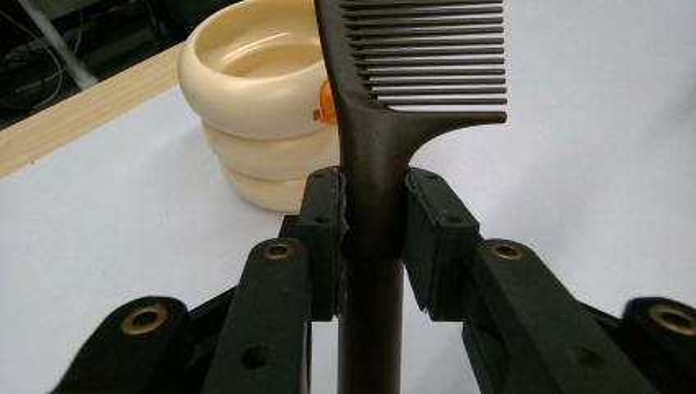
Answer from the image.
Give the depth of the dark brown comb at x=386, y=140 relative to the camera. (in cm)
I'd estimate 9.3 cm.
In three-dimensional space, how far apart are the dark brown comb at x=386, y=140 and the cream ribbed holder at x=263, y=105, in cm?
Roughly 8.8 cm.
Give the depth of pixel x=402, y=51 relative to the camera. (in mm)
Close to 95 mm.
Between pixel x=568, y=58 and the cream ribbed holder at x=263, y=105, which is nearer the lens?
The cream ribbed holder at x=263, y=105, it seems.
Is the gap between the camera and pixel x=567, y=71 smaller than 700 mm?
Yes
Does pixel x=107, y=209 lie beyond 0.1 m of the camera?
Yes
